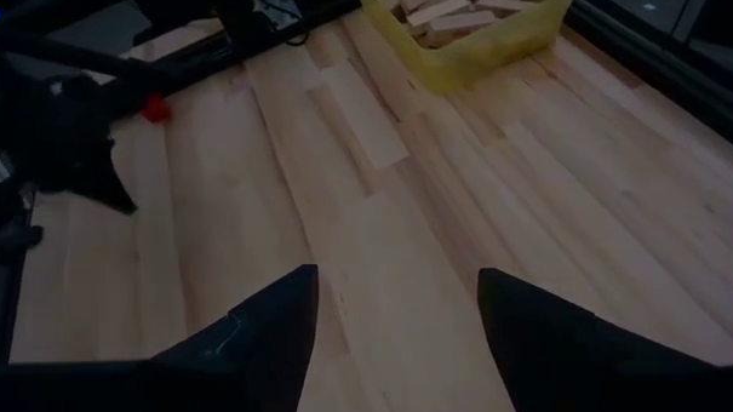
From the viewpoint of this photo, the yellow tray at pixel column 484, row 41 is 426 mm away.
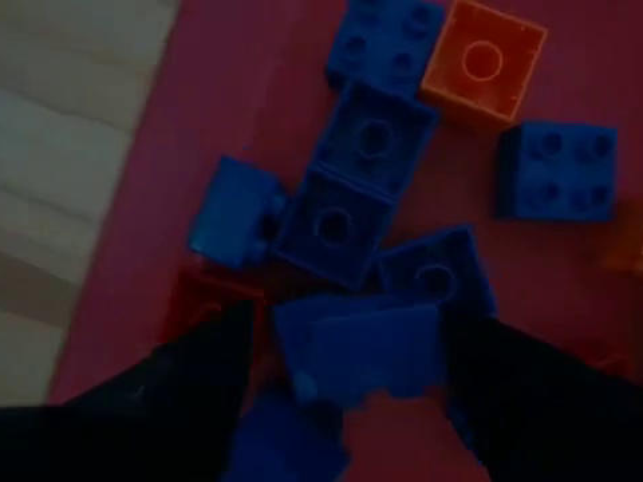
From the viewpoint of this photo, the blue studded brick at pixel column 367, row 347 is 116 mm away.
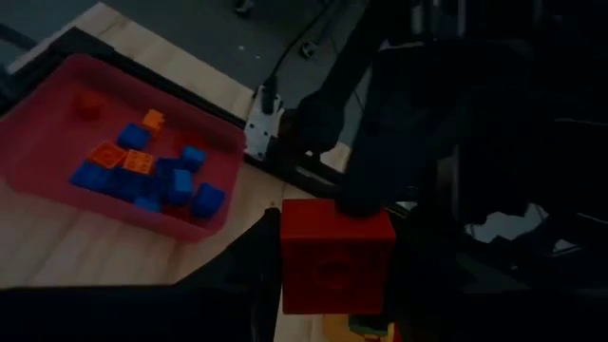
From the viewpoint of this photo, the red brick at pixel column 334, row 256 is 87 mm away.
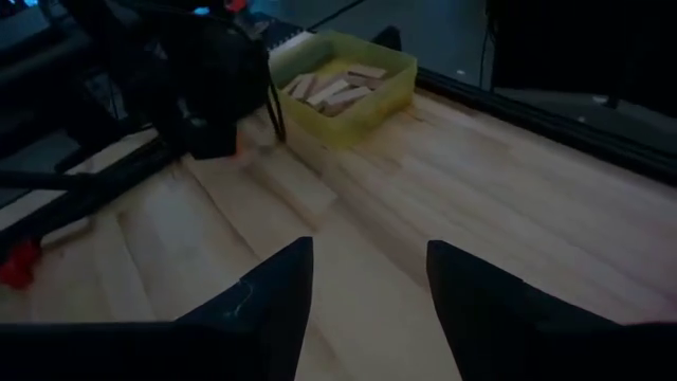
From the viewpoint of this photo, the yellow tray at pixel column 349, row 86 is 574 mm away.
